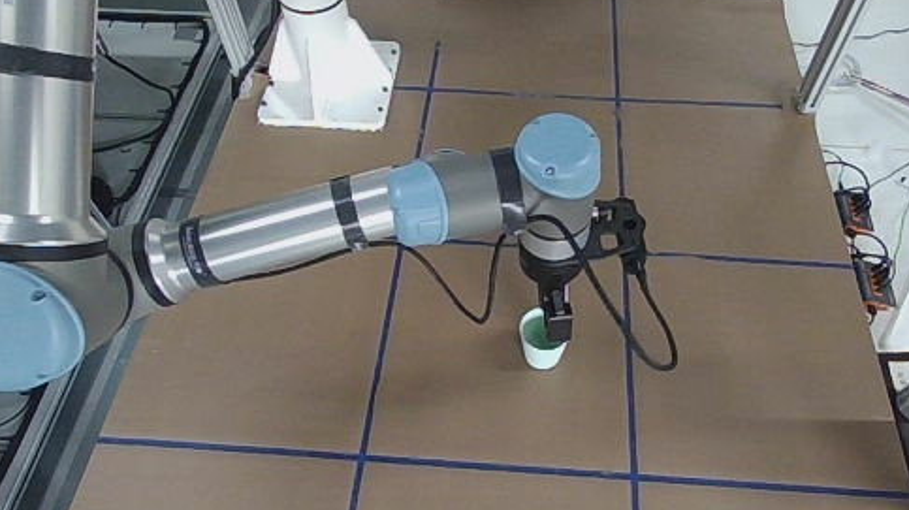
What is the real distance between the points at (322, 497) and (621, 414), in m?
0.457
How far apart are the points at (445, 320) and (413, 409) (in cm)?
16.2
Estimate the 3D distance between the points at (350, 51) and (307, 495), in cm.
85.2
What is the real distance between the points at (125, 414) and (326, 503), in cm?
35.1
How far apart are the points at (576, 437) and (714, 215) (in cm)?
51.6
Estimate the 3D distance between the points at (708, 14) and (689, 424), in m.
1.036
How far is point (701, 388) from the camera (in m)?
1.087
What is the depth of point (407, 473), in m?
1.008
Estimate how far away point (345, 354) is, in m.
1.120
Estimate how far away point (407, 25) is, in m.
1.611
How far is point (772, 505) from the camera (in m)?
0.983
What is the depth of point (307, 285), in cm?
119.4
